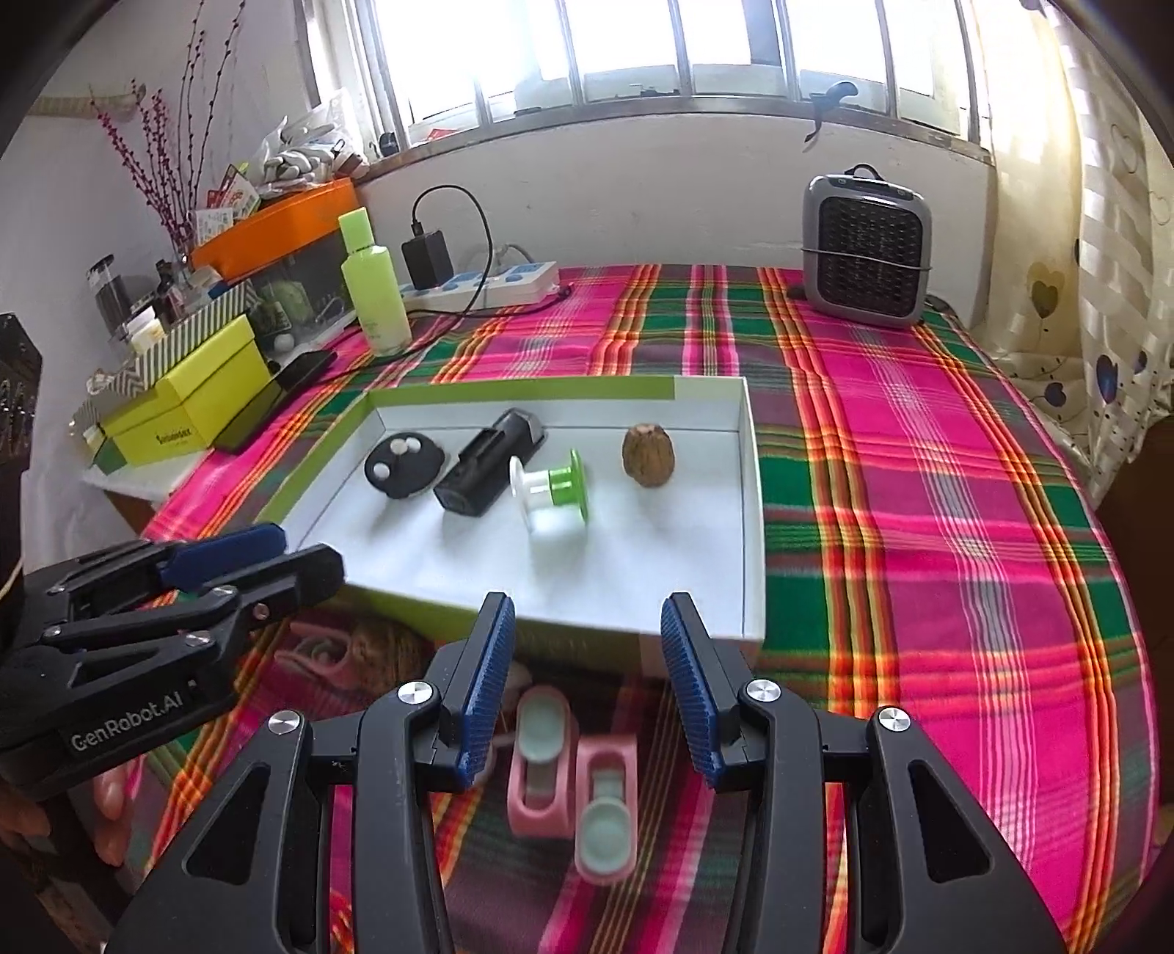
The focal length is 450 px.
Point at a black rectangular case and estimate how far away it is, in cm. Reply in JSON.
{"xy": [489, 463], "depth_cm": 22.1}
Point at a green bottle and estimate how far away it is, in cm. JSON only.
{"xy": [375, 283], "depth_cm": 36.3}
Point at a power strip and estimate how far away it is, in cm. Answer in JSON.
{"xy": [493, 288], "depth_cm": 43.5}
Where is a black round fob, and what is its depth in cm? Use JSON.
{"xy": [404, 467], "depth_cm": 23.8}
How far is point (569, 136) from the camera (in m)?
0.452
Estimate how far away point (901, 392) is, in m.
0.250
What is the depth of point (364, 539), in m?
0.223
